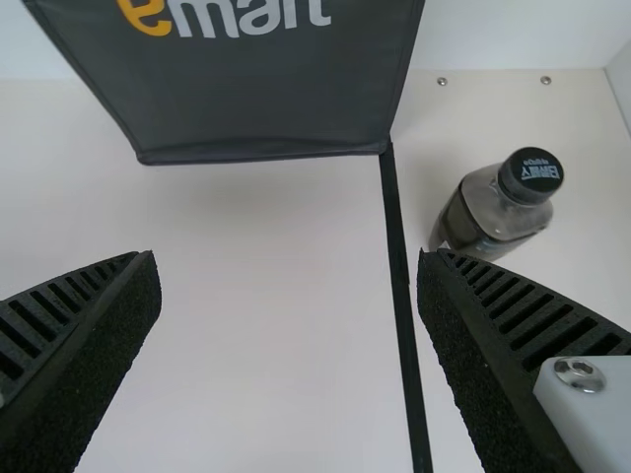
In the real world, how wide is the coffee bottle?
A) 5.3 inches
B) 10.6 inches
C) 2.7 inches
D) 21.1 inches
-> C
